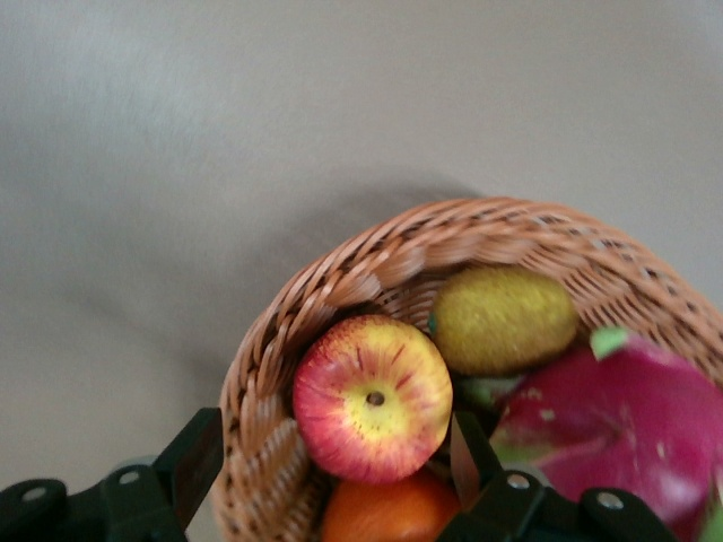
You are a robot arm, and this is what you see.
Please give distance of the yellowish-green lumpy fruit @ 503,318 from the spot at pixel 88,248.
21.5 cm
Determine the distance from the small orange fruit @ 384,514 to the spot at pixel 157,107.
22.7 cm
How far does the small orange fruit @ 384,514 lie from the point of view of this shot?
18.6 cm
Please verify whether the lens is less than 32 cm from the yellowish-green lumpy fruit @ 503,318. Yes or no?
Yes
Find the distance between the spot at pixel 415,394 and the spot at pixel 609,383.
7.6 cm
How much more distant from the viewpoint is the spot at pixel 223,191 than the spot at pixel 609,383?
6.6 cm
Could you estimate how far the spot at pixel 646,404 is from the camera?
16.1 cm
